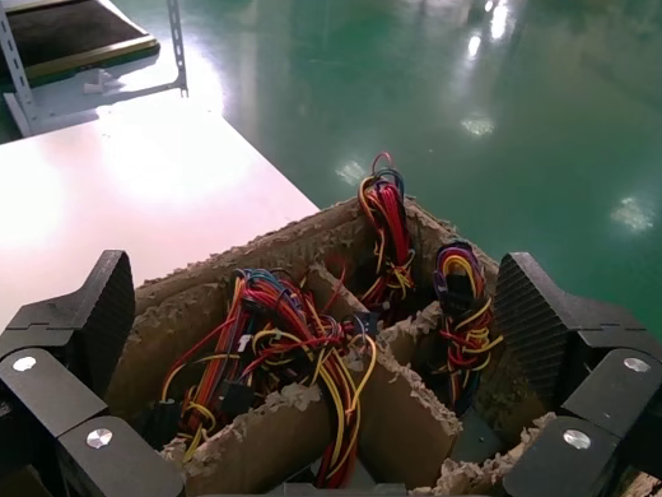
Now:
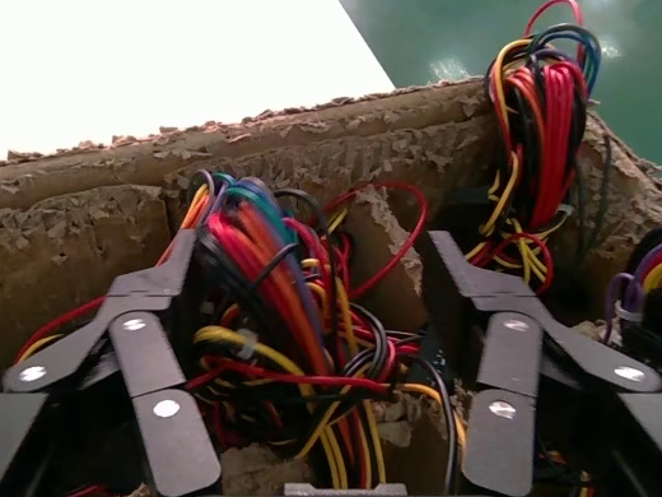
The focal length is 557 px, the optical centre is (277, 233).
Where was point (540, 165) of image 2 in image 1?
[392, 233]
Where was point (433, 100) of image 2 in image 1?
[335, 213]
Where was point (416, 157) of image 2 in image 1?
[335, 242]
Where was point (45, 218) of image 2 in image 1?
[165, 310]
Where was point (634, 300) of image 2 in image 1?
[442, 281]
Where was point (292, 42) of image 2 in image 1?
[229, 185]
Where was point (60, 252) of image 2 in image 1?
[172, 327]
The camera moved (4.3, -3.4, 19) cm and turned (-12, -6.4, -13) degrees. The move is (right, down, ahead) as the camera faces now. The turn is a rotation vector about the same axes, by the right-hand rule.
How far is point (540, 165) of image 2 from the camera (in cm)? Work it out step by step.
Same point in image 1: (392, 233)
Lens distortion: small
Corrected for the turn = (392, 233) rotated by (12, 6.4, 13) degrees = (471, 149)
Shift in x = 471 - 540 = -69 px
Pixels from centre = 471 - 277 = 194 px
Depth = (focal length · move right - pixels from centre · move ahead) / shift = (557 · 4.3 - 194 · 19) / (-69) = (2395.1 - 3686) / (-69) = -1290.9 / (-69) = 18.7 cm
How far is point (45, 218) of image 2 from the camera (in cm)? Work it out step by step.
Same point in image 1: (165, 310)
Lens distortion: small
Corrected for the turn = (165, 310) rotated by (12, 6.4, 13) degrees = (227, 174)
Shift in x = 227 - 45 = 182 px
Pixels from centre = 227 - 277 = -50 px
Depth = (focal length · move right - pixels from centre · move ahead) / shift = (557 · 4.3 - (-50) · 19) / 182 = (2395.1 - (-950)) / 182 = 3345.1 / 182 = 18.4 cm
